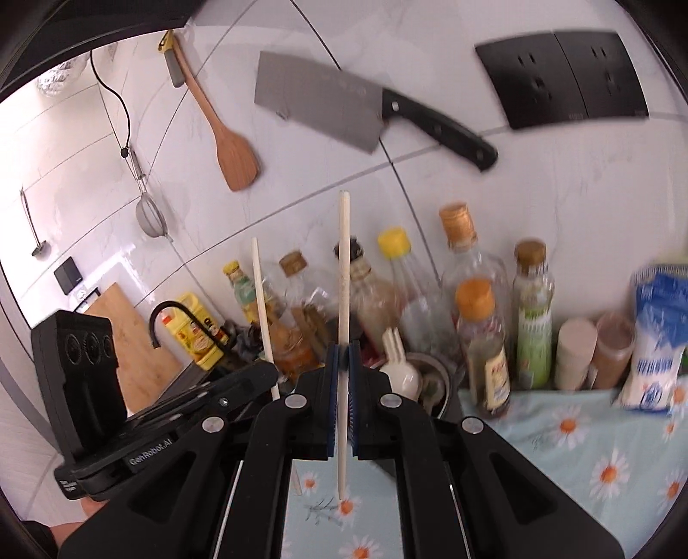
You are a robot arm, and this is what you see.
Q1. Of the wooden spatula at (228, 146) and the black utensil cup at (434, 379), which lies nearer to the camera?
A1. The black utensil cup.

Q2. Could you estimate how far the white spoon at (402, 374) is from the camera (millimeters)?
A2. 231 mm.

Q3. Of the cleaver at (327, 108) and the surface at (219, 279), which is a longer way from the camera?
A3. The surface at (219, 279).

Q4. Do you think the surface at (250, 342) or the surface at (556, 208) is closer to the camera?
A4. The surface at (556, 208).

Q5. how far away is the surface at (395, 279) from the camera in this shot
I need it in millimeters.
A5. 301 mm.

Q6. Compute the depth of the surface at (416, 354) in camera coordinates. I need it in millimeters.
A6. 237 mm.

Q7. Distance of the surface at (364, 297) from the lens (millimeters)?
A7. 339 mm.

Q8. how far is the black utensil cup at (434, 379) from the wooden spatula at (228, 146) in real life
I need it in millimeters.
A8. 429 mm.

